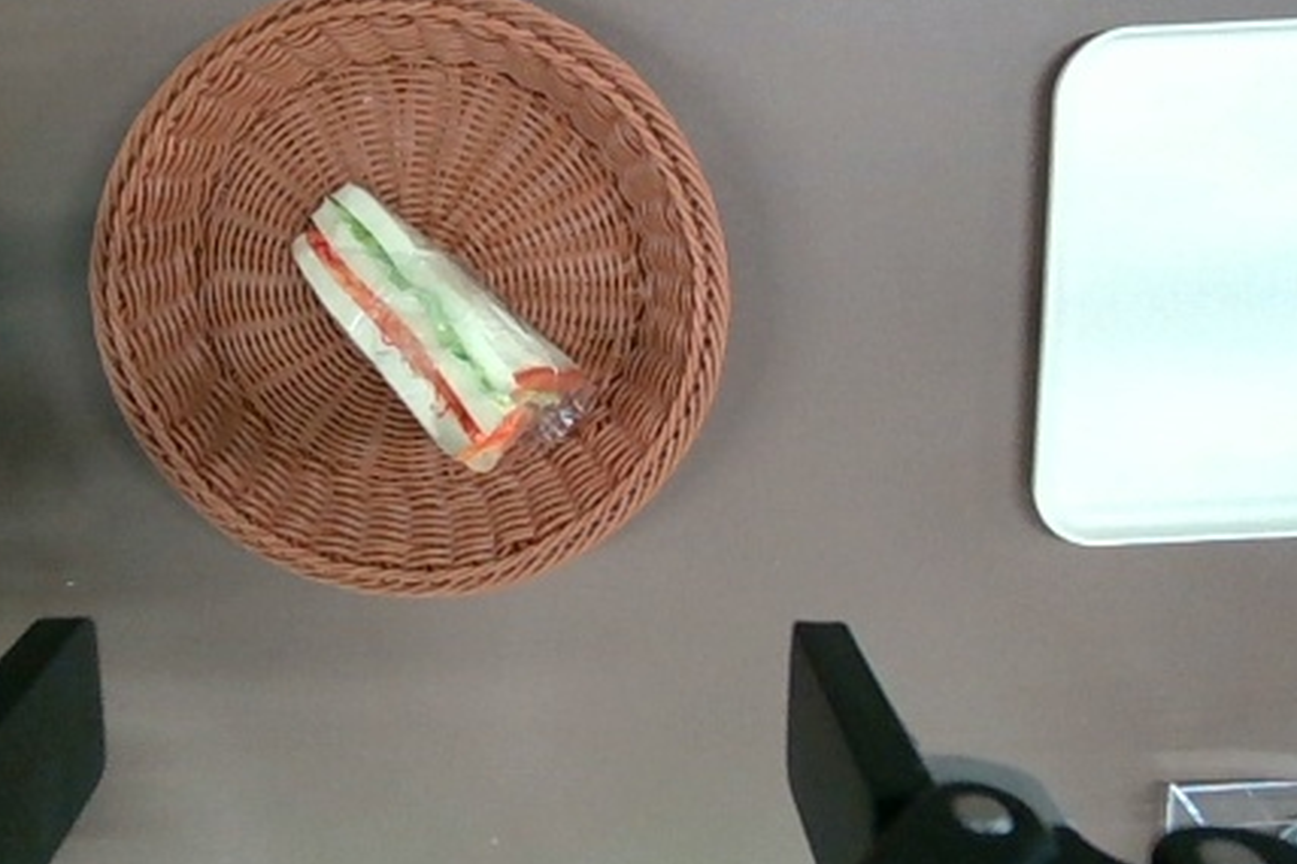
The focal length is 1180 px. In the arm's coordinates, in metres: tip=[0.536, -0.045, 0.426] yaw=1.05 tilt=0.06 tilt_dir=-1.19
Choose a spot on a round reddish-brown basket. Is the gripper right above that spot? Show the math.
Round reddish-brown basket: at (434, 92)
Spot straight below the gripper: (540, 192)
Gap right in the picture: about -0.049 m
Gap up in the picture: about 0.048 m
Picture right, in the arm's axes = (cos(yaw), sin(yaw)) = (cos(1.05), sin(1.05)) = (0.498, 0.867)
Picture up, in the arm's axes = (-sin(yaw), cos(yaw)) = (-0.867, 0.498)
Move = gap right * picture right + gap up * picture up = -0.049 * (0.498, 0.867) + 0.048 * (-0.867, 0.498) = (-0.066, -0.019) m
Target = tip + move = (0.536, -0.045) + (-0.066, -0.019) = (0.470, -0.064) m
Length of the move = sqrt((-0.066)^2 + (-0.019)^2) = 0.069 m
Lined up (within 0.02 m)? 0.069 >= 0.02, so no
